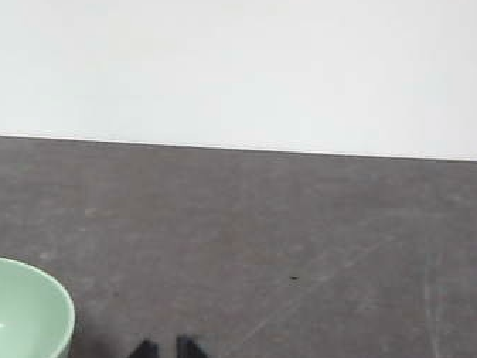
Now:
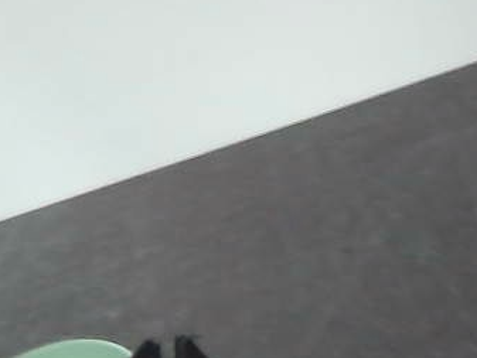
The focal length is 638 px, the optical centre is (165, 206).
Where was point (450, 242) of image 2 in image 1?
[392, 303]
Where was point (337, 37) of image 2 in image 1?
[346, 87]
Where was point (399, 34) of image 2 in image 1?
[402, 108]
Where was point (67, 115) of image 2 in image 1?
[65, 57]
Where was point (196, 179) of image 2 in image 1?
[166, 166]
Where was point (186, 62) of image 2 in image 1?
[199, 53]
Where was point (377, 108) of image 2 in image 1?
[357, 167]
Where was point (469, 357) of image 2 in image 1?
out of view
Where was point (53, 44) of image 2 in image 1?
out of view
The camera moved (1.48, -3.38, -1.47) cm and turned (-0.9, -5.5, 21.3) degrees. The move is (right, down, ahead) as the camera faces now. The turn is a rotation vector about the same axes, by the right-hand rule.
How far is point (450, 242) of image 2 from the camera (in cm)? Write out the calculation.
Match in image 1: (392, 303)
Lens distortion: small
With the camera's turn undone = (392, 303) rotated by (0.9, 5.5, -21.3) degrees = (481, 193)
Disparity in y = 193 - 242 = -49 px
Pixels from centre = 193 - 206 = -13 px
Depth = (focal length * move down - pixels from centre * move ahead) / disparity = (638 * (-3.38) - (-13) * (-1.47)) / (-49) = (-2156.44 - 19.11) / (-49) = -2175.55 / (-49) = 44.4 cm
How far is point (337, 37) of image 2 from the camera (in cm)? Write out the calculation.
Match in image 1: (346, 87)
Lens distortion: small
With the camera's turn undone = (346, 87) rotated by (0.9, 5.5, -21.3) degrees = (353, 2)
Disparity in y = 2 - 37 = -35 px
Pixels from centre = 2 - 206 = -204 px
Depth = (focal length * move down - pixels from centre * move ahead) / disparity = (638 * (-3.38) - (-204) * (-1.47)) / (-35) = (-2156.44 - 299.88) / (-35) = -2456.32 / (-35) = 70.2 cm
